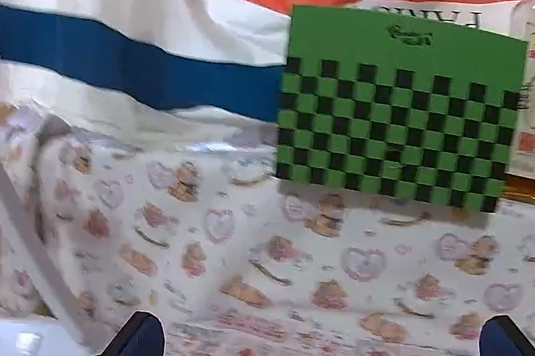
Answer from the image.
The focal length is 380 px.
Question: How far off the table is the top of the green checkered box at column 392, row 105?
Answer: Approx. 262mm

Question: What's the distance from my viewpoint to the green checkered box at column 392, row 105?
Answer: Approx. 249mm

